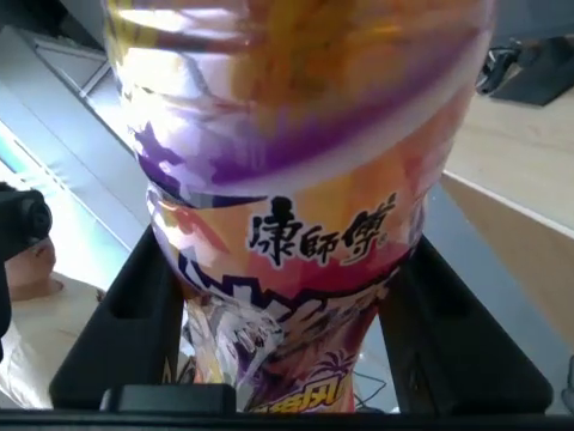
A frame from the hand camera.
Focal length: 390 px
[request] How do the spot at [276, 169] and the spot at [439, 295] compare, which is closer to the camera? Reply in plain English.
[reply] The spot at [276, 169] is closer to the camera.
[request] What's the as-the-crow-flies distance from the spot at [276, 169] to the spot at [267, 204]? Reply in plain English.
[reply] Close to 0.007 m.
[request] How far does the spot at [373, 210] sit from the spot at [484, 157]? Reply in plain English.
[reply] Estimated: 0.818 m.
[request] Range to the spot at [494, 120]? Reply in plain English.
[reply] Depth: 0.889 m.
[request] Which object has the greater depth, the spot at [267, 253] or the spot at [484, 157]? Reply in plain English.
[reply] The spot at [484, 157] is deeper.
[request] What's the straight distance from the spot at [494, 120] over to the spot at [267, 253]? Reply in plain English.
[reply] About 0.954 m apart.
